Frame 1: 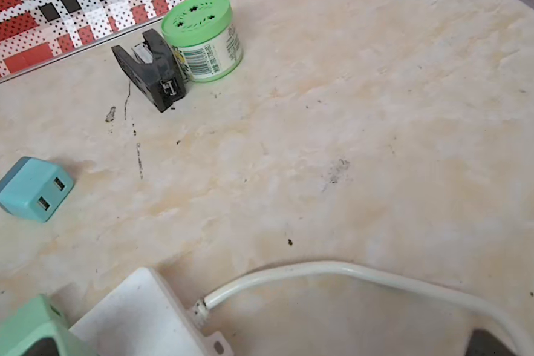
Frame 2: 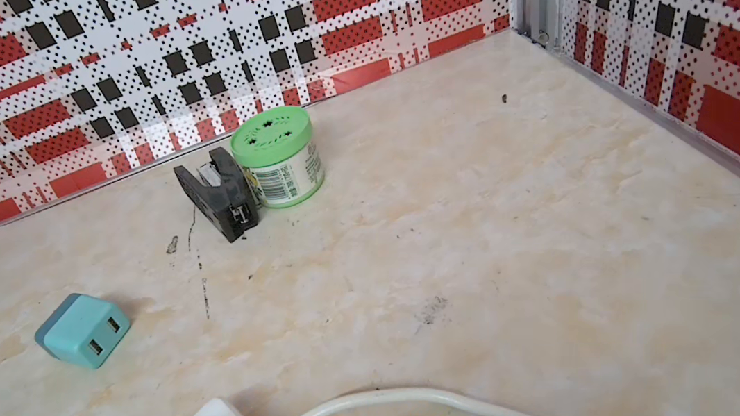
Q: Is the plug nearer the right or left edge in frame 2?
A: left
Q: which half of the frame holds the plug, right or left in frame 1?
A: left
